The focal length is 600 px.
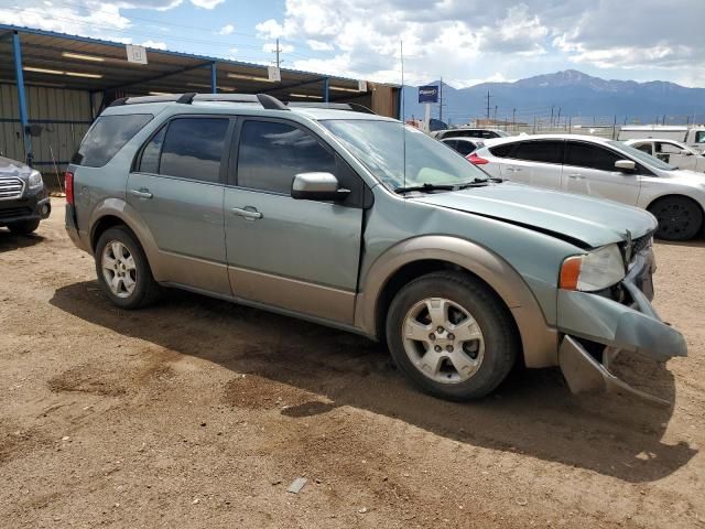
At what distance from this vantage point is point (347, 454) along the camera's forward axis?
3.03 metres

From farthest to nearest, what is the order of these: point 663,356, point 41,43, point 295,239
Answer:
point 41,43 → point 295,239 → point 663,356

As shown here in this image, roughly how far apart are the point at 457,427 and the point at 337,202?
1557 millimetres

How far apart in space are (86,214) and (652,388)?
4.80m

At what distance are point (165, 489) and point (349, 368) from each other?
1.63 metres

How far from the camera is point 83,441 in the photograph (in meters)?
3.18

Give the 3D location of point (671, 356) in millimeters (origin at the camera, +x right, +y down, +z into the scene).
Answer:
(1632, 471, 3049)

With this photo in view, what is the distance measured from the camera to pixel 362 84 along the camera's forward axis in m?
26.7

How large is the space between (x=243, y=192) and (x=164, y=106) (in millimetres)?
1367

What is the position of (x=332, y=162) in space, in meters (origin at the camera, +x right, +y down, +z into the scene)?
(-0.13, -0.67, 3.91)

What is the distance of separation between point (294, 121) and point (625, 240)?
2.27m

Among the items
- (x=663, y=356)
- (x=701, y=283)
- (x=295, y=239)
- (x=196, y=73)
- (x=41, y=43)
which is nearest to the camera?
(x=663, y=356)

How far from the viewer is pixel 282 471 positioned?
2.89 m

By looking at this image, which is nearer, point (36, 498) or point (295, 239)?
point (36, 498)

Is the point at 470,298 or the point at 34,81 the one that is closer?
the point at 470,298

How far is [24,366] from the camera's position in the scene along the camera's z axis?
418 centimetres

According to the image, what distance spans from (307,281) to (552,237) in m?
1.61

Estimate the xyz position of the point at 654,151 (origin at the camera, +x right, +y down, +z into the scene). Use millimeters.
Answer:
(8280, -3092, 16312)

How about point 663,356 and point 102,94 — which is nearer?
point 663,356

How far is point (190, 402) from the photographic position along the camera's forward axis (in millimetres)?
3613

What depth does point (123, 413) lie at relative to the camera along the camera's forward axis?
137 inches

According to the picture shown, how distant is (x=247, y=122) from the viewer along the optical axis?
440cm

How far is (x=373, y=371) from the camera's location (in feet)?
13.2
